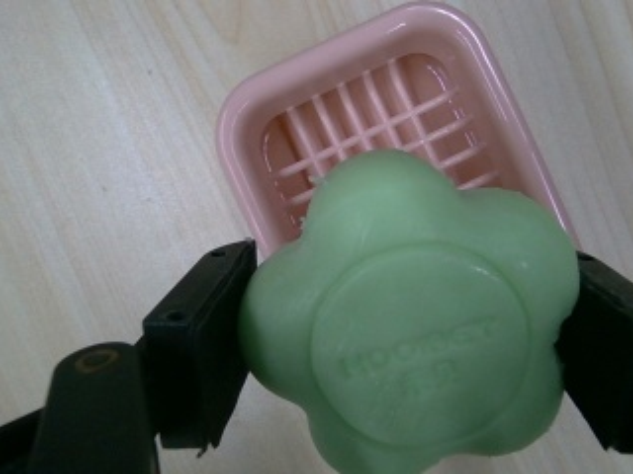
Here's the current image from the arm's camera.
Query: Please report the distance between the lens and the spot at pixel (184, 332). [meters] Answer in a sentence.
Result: The spot at pixel (184, 332) has a depth from the camera of 0.065 m.
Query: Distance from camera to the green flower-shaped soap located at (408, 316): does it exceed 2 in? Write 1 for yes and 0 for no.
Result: 1
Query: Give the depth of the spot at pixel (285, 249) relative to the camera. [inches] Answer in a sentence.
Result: The camera sees the spot at pixel (285, 249) at a depth of 3.1 in.
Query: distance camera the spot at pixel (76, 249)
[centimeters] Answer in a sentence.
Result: The camera sees the spot at pixel (76, 249) at a depth of 16.5 cm.
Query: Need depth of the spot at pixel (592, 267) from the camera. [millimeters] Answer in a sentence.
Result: Looking through the camera, the spot at pixel (592, 267) is about 77 mm away.
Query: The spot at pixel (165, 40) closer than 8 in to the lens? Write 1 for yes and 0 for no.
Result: 1
